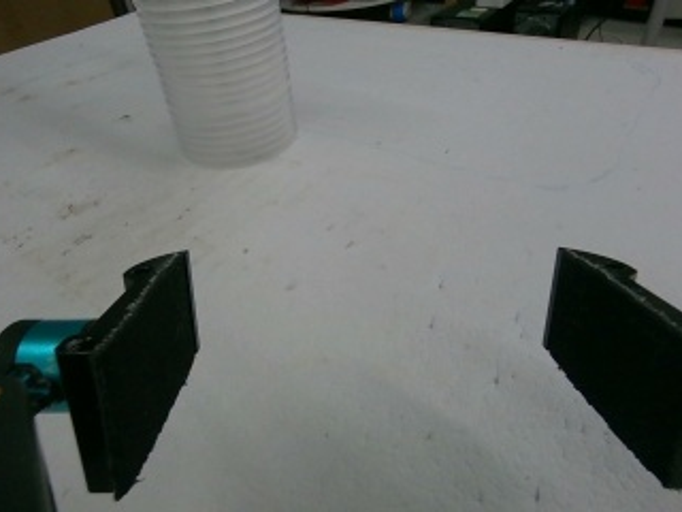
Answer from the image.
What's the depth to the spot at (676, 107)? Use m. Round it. 0.26 m.
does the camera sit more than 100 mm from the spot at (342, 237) yes
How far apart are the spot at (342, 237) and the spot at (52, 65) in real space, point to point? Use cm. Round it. Close to 42 cm.
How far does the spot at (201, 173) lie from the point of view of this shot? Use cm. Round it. Approximately 25 cm.
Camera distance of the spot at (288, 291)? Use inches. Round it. Around 7 in.
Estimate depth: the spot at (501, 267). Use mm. 177 mm or so.
